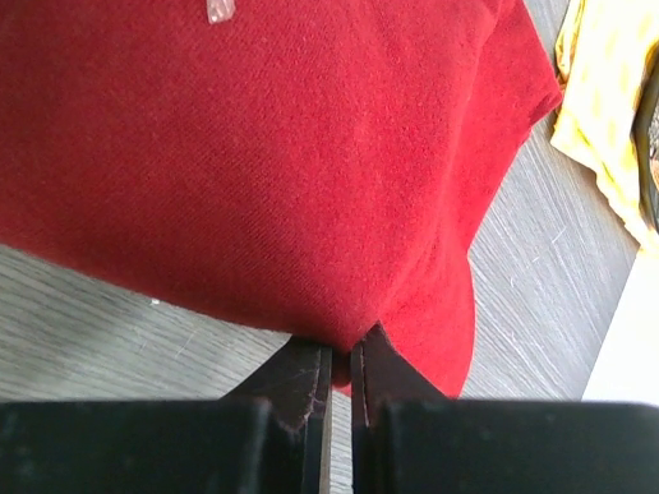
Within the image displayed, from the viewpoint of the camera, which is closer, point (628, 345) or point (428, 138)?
point (428, 138)

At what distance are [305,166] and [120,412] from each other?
86 millimetres

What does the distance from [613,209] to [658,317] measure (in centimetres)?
21.1

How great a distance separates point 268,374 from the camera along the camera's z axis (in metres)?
0.090

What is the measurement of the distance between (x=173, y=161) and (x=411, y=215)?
0.063 metres

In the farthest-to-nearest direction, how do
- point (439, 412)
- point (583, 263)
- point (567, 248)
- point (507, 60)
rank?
point (583, 263)
point (567, 248)
point (507, 60)
point (439, 412)

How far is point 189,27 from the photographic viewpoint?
105 mm

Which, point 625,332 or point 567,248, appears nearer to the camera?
point 567,248

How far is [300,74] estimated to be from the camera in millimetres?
119

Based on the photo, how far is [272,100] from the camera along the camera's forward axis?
11.3 cm

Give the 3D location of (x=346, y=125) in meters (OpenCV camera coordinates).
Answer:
(0.004, -0.030, 0.125)

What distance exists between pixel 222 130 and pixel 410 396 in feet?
0.215

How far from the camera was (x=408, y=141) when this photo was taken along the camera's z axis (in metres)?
0.140

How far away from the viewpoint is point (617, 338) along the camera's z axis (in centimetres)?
58.2

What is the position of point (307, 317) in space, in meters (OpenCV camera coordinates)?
(-0.005, 0.016, 0.112)

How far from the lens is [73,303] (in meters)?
0.149

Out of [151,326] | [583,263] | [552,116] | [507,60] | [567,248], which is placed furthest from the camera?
[583,263]

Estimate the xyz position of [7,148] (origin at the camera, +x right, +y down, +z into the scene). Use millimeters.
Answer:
(-59, -18, 94)

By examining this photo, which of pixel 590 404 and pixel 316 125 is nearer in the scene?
pixel 590 404

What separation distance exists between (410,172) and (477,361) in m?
0.238

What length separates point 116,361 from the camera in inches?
6.38

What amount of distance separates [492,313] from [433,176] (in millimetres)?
224

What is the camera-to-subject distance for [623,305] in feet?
1.910
